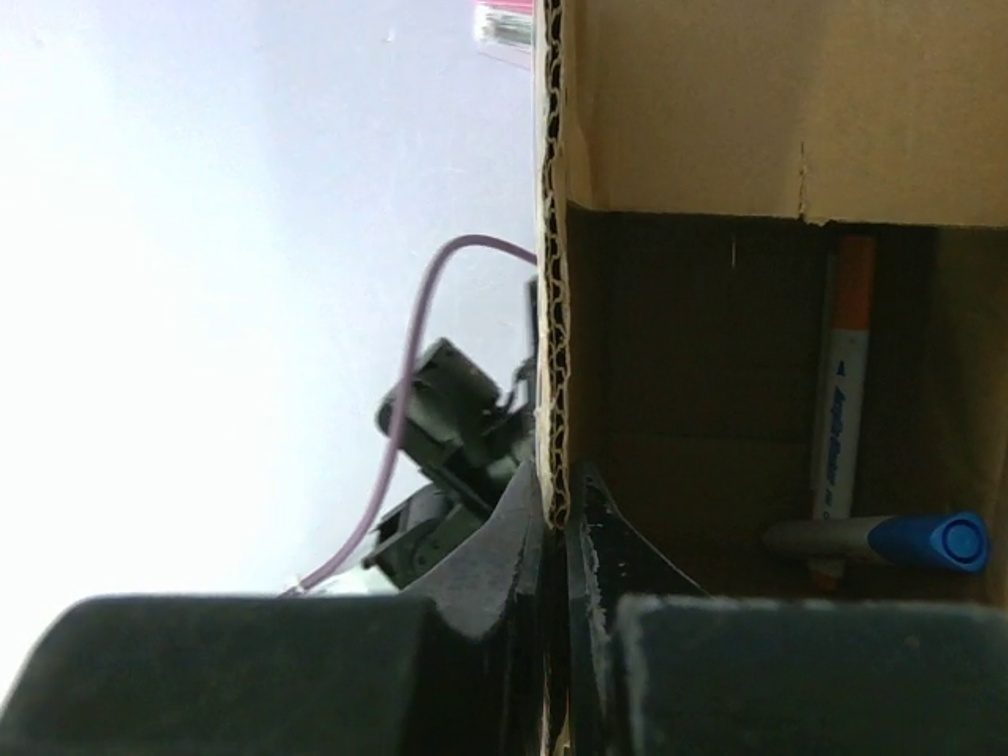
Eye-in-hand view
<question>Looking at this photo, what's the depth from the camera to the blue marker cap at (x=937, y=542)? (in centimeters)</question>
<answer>17.5 cm</answer>
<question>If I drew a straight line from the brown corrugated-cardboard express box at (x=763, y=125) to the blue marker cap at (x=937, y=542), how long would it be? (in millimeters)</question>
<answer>115 mm</answer>
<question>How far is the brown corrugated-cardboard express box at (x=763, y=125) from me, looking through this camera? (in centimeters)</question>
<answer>14.6 cm</answer>
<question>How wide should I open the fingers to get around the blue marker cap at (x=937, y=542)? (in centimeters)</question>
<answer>1.3 cm</answer>
